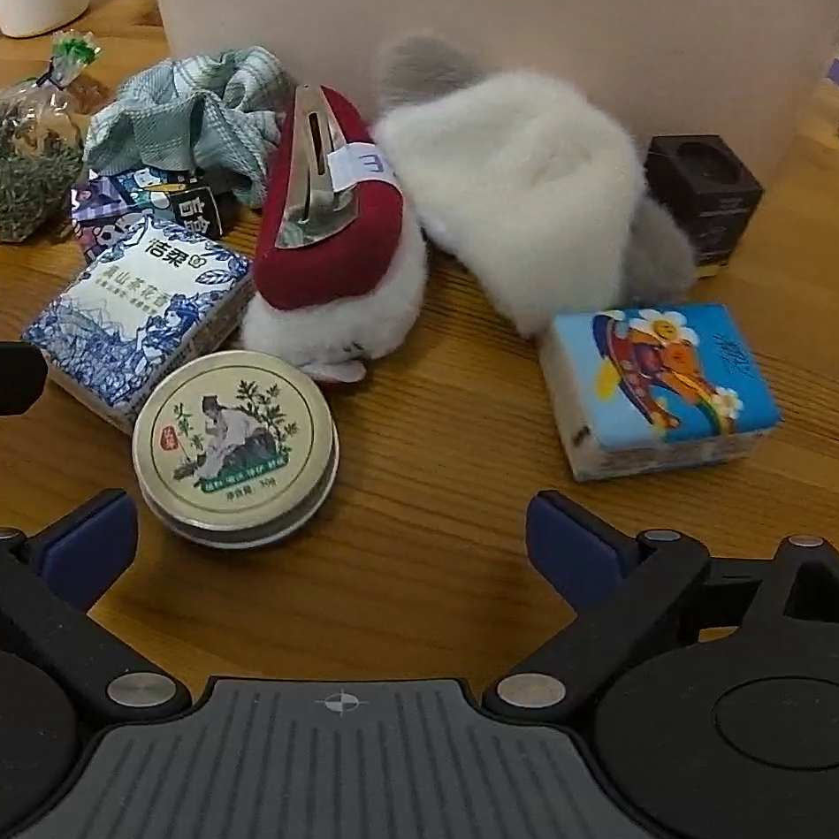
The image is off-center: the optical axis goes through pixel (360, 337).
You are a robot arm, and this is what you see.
Using a camera-centered coordinate system with x right, y down, z forward, where is the red hair clip, in millimeters?
=> -5, -42, 191
Using a camera-centered coordinate system with x right, y down, z forward, where is the white furry hat, in millimeters?
=> 60, -54, 199
Measured from the camera, what are the coordinates of the colourful tissue pack along x right, y down, z forward? Please use millimeters.
=> 89, 13, 170
